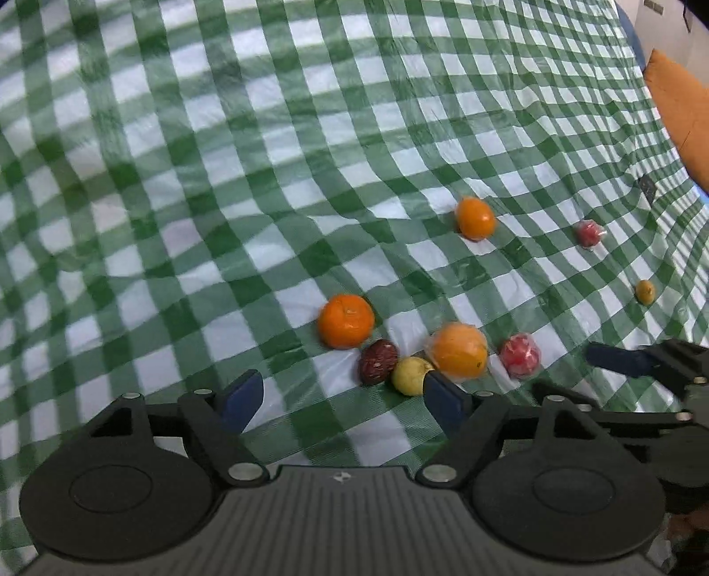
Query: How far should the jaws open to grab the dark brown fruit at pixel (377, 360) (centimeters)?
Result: approx. 3.1 cm
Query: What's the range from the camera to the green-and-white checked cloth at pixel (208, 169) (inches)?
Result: approx. 10.8 in
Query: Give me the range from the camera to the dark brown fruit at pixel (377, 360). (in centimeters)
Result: approx. 21.0 cm
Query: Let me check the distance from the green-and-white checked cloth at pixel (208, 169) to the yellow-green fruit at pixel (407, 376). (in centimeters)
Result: approx. 24.9 cm
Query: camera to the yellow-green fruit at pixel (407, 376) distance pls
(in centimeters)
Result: approx. 20.3 cm
